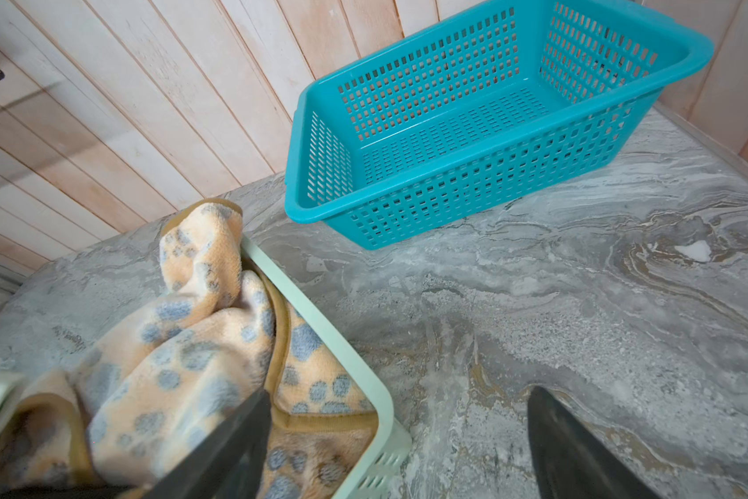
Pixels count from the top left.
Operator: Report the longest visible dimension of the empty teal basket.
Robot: Around 346 mm
